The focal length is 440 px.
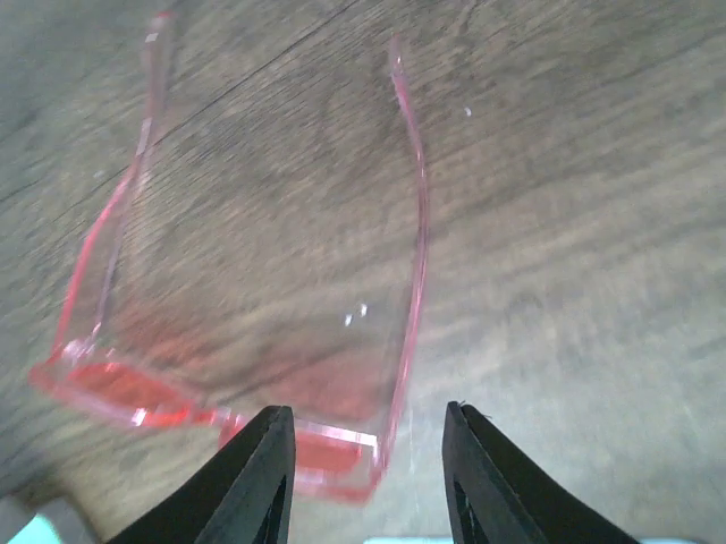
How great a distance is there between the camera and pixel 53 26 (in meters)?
0.19

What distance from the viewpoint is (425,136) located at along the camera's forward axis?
0.16 m

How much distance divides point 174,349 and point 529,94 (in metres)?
0.18

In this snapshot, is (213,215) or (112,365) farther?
(112,365)

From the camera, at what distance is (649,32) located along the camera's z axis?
0.13 metres

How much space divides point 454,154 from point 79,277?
18.2 centimetres

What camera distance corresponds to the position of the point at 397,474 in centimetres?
18.6

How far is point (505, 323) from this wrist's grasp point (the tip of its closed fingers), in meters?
0.09

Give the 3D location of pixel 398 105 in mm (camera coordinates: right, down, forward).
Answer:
(13, -59, 157)

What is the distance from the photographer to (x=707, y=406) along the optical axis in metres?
0.15

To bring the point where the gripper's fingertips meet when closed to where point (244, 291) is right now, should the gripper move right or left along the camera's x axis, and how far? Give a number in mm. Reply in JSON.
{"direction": "left", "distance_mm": 51}

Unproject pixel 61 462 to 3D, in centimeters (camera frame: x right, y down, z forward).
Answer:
(-16.4, 10.5, 24.0)

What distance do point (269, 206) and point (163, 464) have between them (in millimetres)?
144

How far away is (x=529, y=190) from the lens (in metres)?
0.15

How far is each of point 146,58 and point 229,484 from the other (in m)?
0.18

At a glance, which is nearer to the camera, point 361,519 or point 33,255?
point 361,519

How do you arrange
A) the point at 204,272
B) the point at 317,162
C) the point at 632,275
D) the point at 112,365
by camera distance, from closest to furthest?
the point at 632,275 → the point at 317,162 → the point at 204,272 → the point at 112,365

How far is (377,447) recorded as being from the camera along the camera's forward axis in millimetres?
186

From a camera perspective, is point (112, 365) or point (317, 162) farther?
point (112, 365)

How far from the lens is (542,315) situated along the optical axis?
158mm

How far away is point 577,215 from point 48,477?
11.73 inches

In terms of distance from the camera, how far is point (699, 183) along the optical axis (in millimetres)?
137

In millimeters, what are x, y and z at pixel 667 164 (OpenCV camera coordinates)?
(97, -34, 139)

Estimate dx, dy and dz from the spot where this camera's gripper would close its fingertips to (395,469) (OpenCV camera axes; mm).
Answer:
(13, 49, 91)

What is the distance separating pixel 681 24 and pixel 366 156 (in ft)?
0.34

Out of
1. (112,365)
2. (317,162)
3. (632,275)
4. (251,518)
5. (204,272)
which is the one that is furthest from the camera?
(112,365)

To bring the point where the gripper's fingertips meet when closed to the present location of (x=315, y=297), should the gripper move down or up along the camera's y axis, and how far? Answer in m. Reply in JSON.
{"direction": "up", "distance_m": 0.024}
